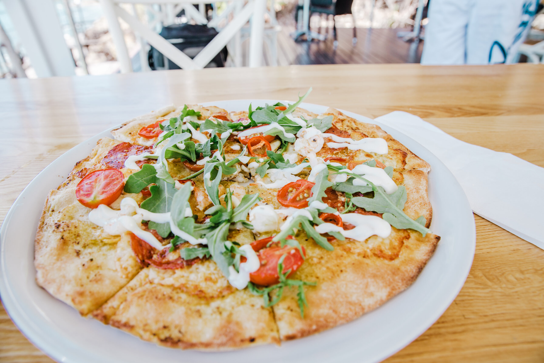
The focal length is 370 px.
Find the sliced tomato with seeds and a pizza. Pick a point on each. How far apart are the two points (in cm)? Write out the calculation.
Sliced tomato with seeds: at (273, 261), depth: about 24.3 cm
Pizza: at (236, 225), depth: about 29.1 cm
Offset in the image plane: about 3.4 cm
Depth offset = 29.1 - 24.3 = 4.8 cm
Distance = sqrt(offset in the image plane^2 + depth offset^2) = sqrt(3.4^2 + 4.8^2) = 5.9 cm
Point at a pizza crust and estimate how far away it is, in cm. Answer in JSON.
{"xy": [203, 284], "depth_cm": 25.1}
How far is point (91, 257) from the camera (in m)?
0.27
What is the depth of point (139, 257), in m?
0.27
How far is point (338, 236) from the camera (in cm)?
27.1
